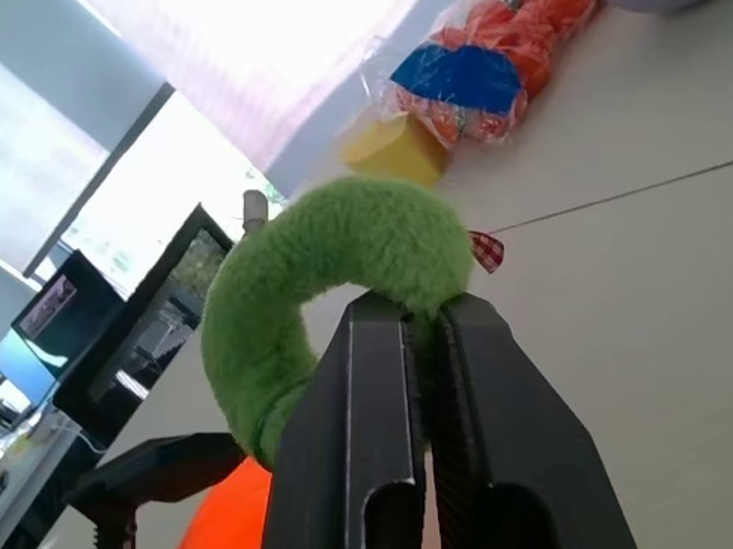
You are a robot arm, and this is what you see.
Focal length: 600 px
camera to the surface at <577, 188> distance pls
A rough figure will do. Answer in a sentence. The camera sees the surface at <577, 188> at a depth of 0.32m.
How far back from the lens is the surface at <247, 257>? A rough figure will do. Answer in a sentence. The range from the camera to the surface at <247, 257> is 0.11m.
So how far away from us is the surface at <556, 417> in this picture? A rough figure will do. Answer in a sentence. The picture puts the surface at <556, 417> at a depth of 0.07m.
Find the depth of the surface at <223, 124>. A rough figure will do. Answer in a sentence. The surface at <223, 124> has a depth from the camera of 1.16m.
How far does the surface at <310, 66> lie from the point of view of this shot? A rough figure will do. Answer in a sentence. In camera coordinates, the surface at <310, 66> has a depth of 1.00m.
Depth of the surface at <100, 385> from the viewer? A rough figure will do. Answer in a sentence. Relative to the camera, the surface at <100, 385> sits at a depth of 0.86m.
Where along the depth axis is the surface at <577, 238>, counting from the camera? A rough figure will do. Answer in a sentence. The range from the camera to the surface at <577, 238> is 0.30m.
